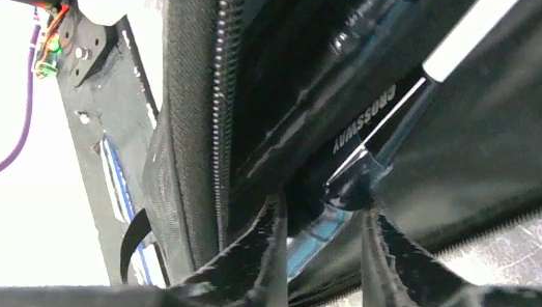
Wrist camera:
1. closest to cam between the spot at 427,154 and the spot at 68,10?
the spot at 427,154
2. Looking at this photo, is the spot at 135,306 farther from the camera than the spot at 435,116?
no
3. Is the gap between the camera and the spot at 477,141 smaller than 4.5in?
no
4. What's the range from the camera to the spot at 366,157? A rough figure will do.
about 5in
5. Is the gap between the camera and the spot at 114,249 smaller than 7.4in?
no
